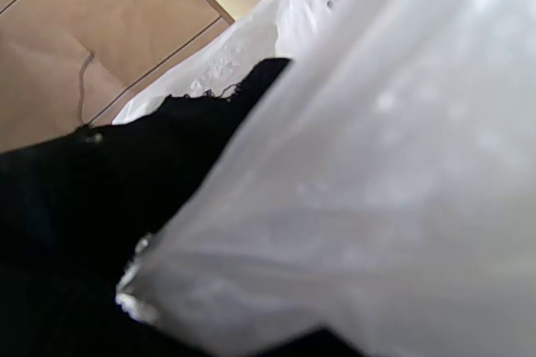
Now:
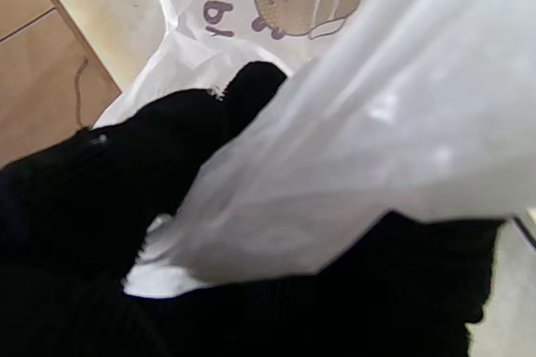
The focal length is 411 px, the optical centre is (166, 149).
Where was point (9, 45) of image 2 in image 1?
[184, 54]
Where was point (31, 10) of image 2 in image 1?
[200, 20]
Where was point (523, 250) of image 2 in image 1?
out of view
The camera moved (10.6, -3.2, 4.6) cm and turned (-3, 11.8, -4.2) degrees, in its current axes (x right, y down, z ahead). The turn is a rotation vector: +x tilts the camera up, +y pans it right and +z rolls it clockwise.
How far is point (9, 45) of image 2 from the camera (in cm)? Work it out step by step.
Match in image 1: (184, 54)
Lens distortion: small
With the camera's turn undone = (184, 54) rotated by (3, -11.8, 4.2) degrees = (106, 28)
Parallax in x = 106 − 9 = 97 px
Pixels from centre = 106 − 166 = -60 px
Depth = (focal length × move right − pixels from centre × move ahead) ÷ parallax = (411 × 10.6 − (-60) × 4.6) ÷ 97 = (4356.6 − (-276)) ÷ 97 = 4632.6 ÷ 97 = 47.8 cm
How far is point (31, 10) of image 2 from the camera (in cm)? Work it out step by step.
Match in image 1: (200, 20)
Lens distortion: small
With the camera's turn undone = (200, 20) rotated by (3, -11.8, 4.2) degrees = (125, -5)
Parallax in x = 125 − 31 = 94 px
Pixels from centre = 125 − 166 = -41 px
Depth = (focal length × move right − pixels from centre × move ahead) ÷ parallax = (411 × 10.6 − (-41) × 4.6) ÷ 94 = (4356.6 − (-188.6)) ÷ 94 = 4545.2 ÷ 94 = 48.4 cm
